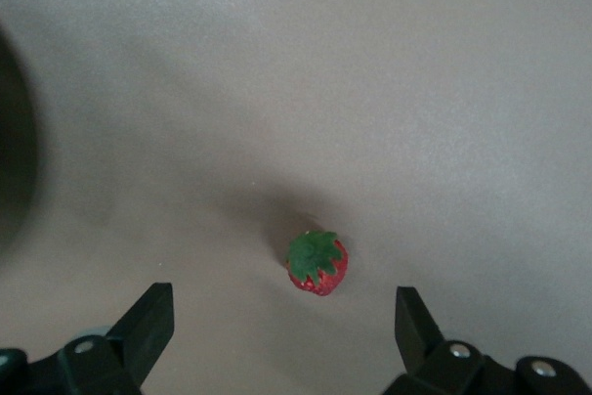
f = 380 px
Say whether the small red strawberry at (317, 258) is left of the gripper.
no
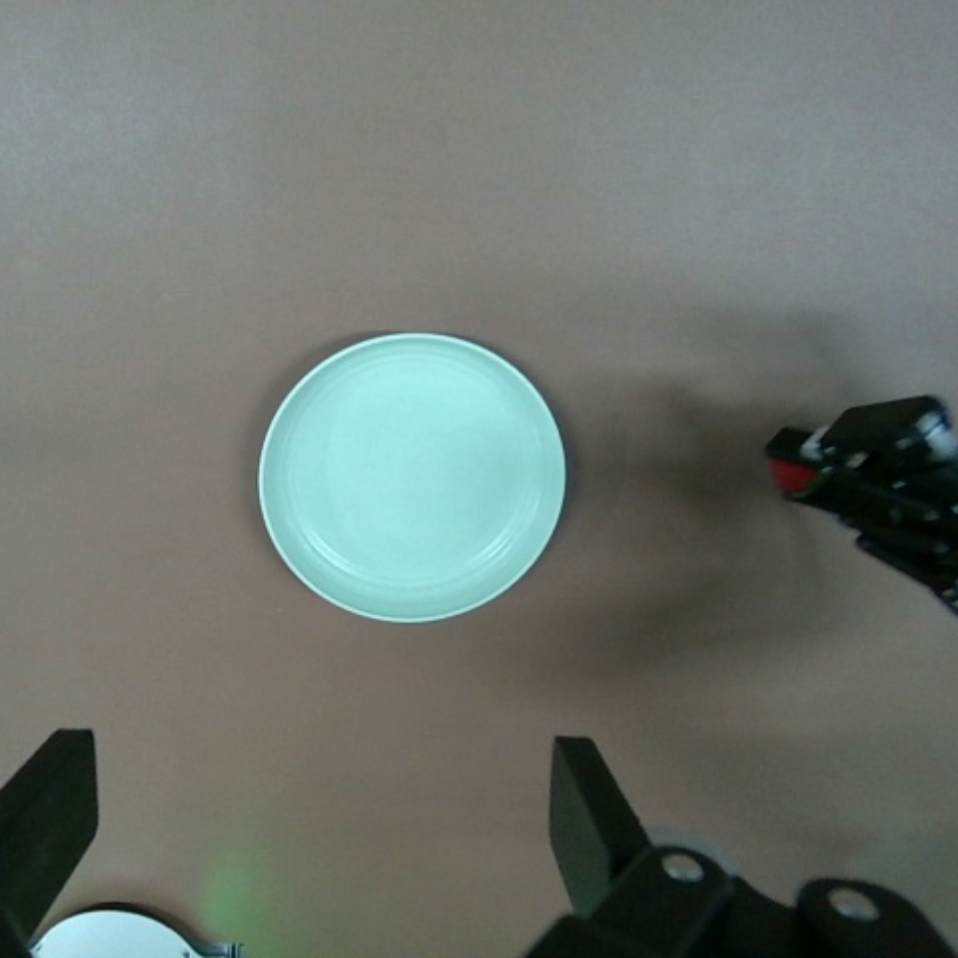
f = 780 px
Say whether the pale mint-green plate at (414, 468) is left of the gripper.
no
